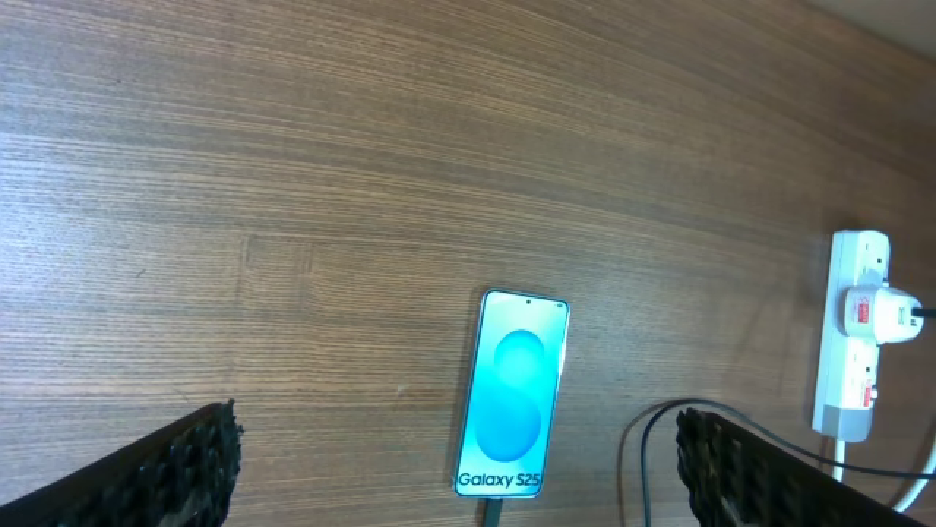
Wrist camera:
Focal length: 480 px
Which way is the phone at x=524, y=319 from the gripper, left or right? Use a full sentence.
Relative to the end effector, the phone at x=524, y=319 falls on the right.
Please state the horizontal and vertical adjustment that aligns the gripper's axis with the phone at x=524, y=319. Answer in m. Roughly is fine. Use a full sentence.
The alignment correction needed for the phone at x=524, y=319 in gripper coordinates is 0.04 metres right and 0.11 metres down.
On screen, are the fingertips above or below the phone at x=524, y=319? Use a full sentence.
In the picture, the fingertips are below the phone at x=524, y=319.
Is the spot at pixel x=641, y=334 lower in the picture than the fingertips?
No.
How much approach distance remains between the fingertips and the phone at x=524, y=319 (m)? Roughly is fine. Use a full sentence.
Along where the gripper points, the separation between its tips and the phone at x=524, y=319 is 0.22 metres.
